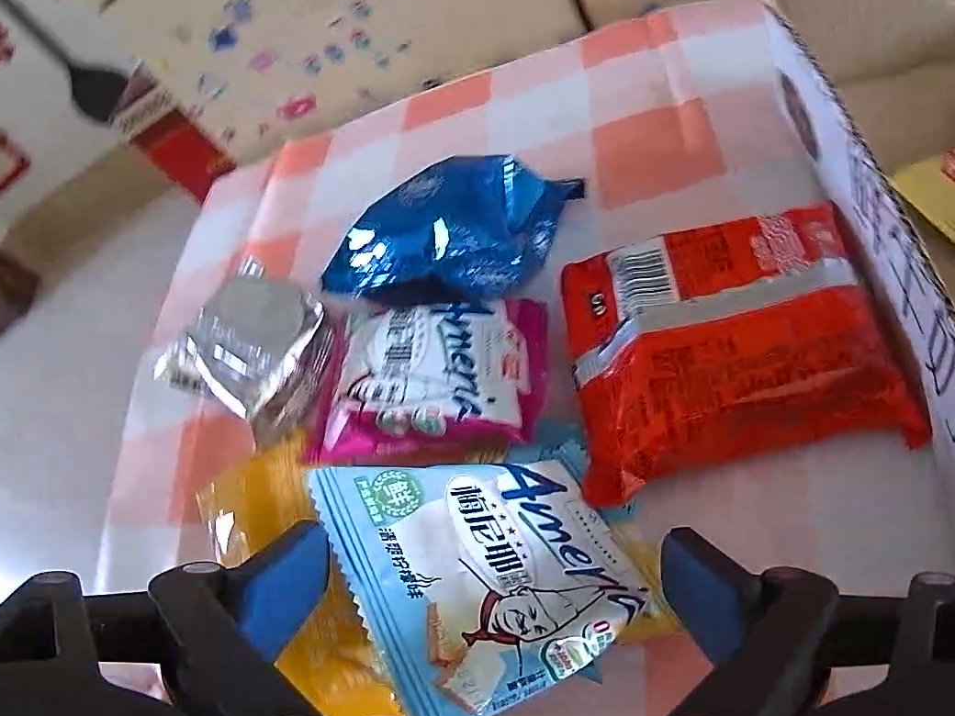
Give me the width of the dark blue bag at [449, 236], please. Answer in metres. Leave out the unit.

0.054

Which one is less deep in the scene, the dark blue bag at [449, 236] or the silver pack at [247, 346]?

dark blue bag

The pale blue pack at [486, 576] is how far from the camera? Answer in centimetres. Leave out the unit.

12.9

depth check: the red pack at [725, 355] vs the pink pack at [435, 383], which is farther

pink pack

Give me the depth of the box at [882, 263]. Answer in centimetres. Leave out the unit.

17.1

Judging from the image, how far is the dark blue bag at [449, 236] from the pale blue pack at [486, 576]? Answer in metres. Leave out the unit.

0.131

